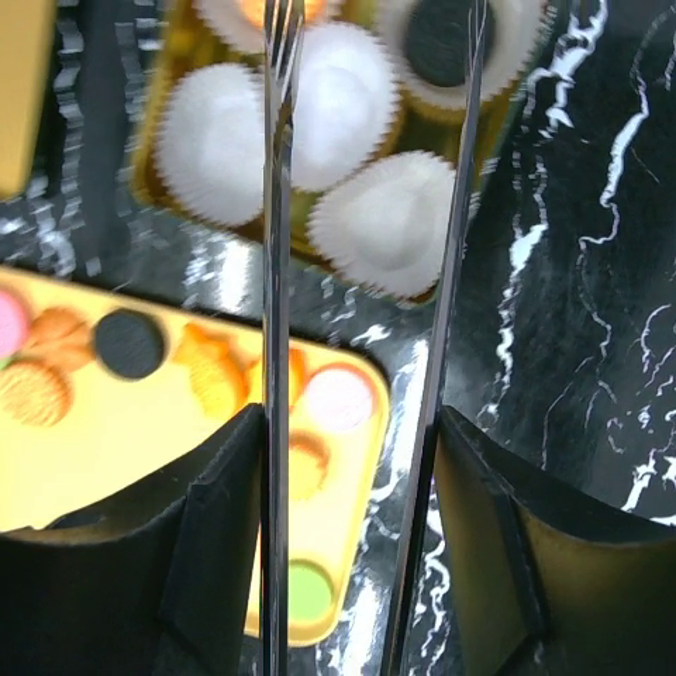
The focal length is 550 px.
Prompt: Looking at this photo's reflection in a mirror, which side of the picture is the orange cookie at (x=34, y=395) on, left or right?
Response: Right

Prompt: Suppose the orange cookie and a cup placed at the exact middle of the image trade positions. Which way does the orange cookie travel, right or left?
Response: Right

